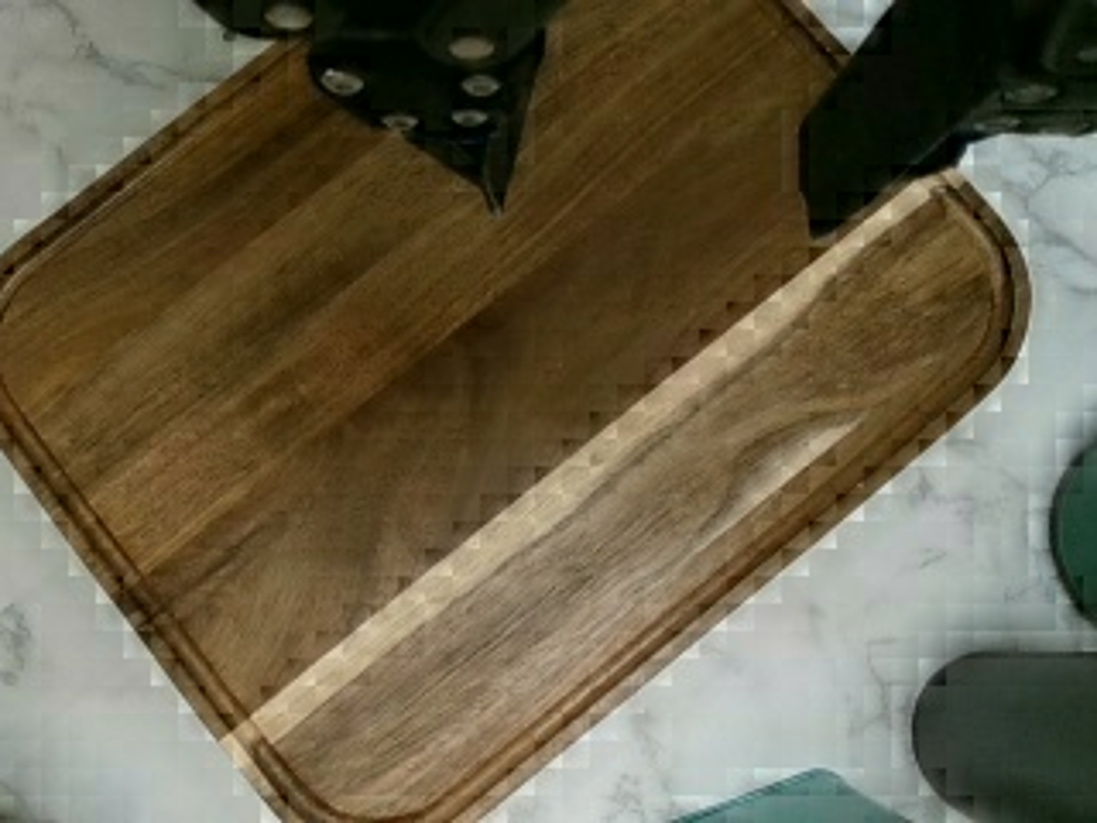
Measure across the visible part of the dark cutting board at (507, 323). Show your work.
Actual size ≈ 38.9 cm
Endpoints: (133, 623), (842, 56)
Apparent size = √((842 - 133)² + (623 - 56)²) = 908 px
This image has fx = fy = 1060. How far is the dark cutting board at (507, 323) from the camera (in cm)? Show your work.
Depth = focal length · actual size / apparent size = 1060 · 38.9 / 908 = 45.4 cm
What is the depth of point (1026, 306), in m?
0.455
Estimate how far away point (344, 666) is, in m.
0.433
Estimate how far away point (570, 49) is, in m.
0.468
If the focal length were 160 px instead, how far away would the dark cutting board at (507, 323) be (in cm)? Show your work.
Depth = focal length · actual size / apparent size = 160 · 38.9 / 908 = 6.9 cm
